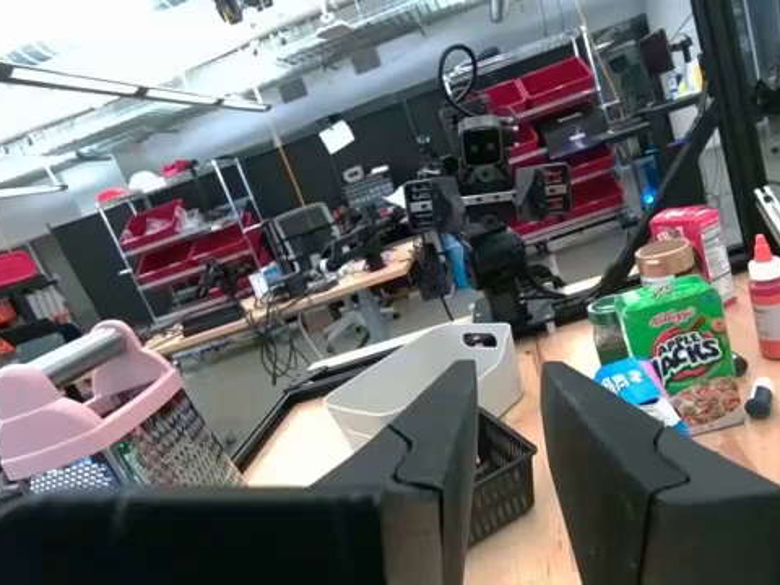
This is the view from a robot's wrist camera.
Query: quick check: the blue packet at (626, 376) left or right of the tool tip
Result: Right
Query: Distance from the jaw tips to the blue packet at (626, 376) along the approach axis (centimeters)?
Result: Around 16.7 centimeters
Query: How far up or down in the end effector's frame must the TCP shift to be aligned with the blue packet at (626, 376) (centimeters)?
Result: Down: 8.8 centimeters
